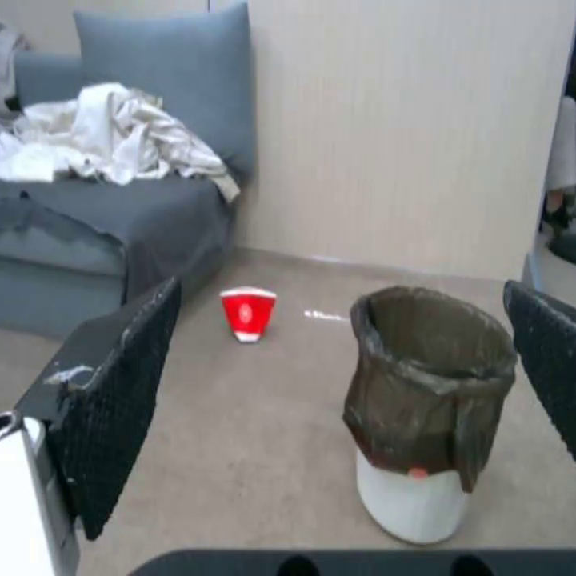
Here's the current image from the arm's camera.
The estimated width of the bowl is 4.9 in.
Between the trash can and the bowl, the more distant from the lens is the bowl.
